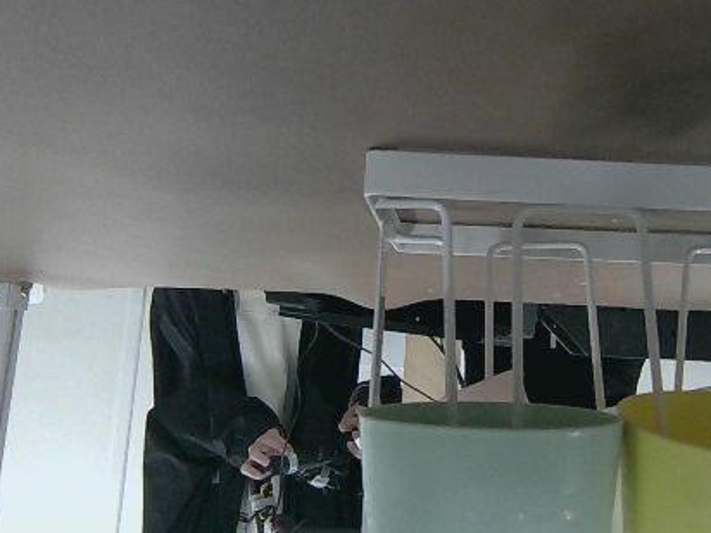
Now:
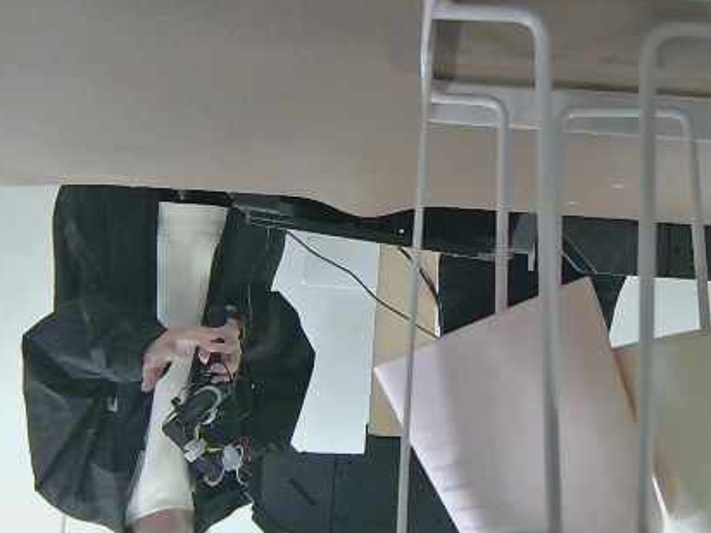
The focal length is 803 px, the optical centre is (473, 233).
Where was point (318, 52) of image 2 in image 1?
[315, 209]
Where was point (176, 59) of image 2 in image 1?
[215, 213]
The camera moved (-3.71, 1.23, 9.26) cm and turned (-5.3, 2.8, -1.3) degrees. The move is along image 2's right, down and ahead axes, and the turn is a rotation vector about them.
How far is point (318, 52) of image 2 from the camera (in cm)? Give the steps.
Match in image 1: (315, 209)
Lens distortion: small
Without the rotation = (315, 209) rotated by (5.3, -2.8, 1.3) degrees = (274, 129)
Parallax in y = 129 - 52 = 77 px
Pixels from centre = 129 - 233 = -104 px
Depth = (focal length * move down - pixels from centre * move ahead) / parallax = (803 * 1.23 - (-104) * 9.26) / 77 = (987.69 - (-963.04)) / 77 = 1950.73 / 77 = 25.3 cm
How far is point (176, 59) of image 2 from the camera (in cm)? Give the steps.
Match in image 1: (215, 213)
Lens distortion: small
Without the rotation = (215, 213) rotated by (5.3, -2.8, 1.3) degrees = (170, 131)
Parallax in y = 131 - 59 = 72 px
Pixels from centre = 131 - 233 = -102 px
Depth = (focal length * move down - pixels from centre * move ahead) / parallax = (803 * 1.23 - (-102) * 9.26) / 72 = (987.69 - (-944.52)) / 72 = 1932.21 / 72 = 26.8 cm
